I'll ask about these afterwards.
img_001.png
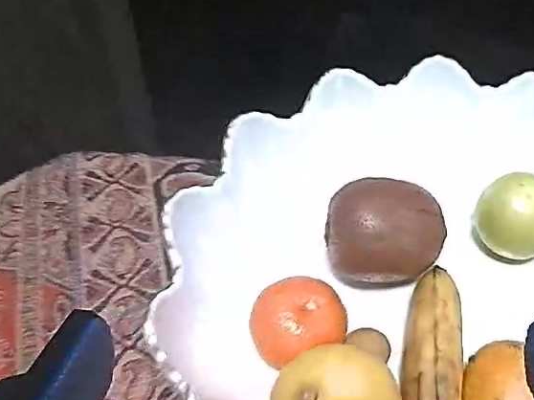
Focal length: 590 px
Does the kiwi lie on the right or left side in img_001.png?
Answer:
right
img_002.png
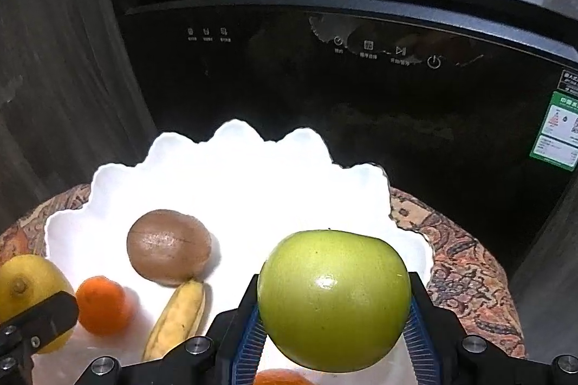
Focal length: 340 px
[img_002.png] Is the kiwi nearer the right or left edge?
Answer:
left
